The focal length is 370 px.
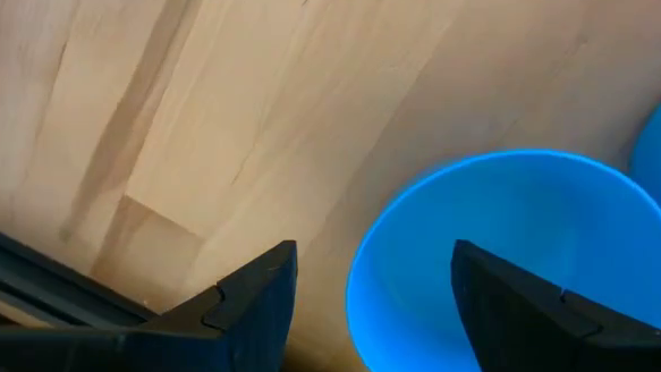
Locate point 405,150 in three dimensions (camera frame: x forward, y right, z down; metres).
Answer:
(0.171, 0.035, -0.016)

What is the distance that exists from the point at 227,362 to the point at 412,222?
13.3 cm

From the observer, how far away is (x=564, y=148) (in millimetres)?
167

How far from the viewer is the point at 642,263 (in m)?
0.14

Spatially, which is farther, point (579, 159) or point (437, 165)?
point (437, 165)

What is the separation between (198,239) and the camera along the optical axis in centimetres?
18.9

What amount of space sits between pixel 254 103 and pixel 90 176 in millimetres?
92

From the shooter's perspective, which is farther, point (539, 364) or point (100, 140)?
point (100, 140)

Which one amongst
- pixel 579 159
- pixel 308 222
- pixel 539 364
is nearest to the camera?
pixel 539 364

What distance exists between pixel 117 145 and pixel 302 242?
10.1 cm

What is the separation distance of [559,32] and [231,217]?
0.17 meters

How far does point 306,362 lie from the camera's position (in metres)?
0.21

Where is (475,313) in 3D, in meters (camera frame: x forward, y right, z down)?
(0.081, 0.032, 0.028)

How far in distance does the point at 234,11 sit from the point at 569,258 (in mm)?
192

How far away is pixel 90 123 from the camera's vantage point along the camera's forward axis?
0.17 metres

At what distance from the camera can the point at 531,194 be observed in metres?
0.17

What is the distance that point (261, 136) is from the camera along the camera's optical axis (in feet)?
0.56

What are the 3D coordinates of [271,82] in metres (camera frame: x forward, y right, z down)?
(0.164, -0.026, -0.046)

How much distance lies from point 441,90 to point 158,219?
0.15 meters

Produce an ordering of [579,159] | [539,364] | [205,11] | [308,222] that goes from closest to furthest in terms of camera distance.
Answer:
1. [539,364]
2. [579,159]
3. [205,11]
4. [308,222]

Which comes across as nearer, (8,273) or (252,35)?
(252,35)

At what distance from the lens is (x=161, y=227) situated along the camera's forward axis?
7.39 inches

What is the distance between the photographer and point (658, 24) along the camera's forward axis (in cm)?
15.1
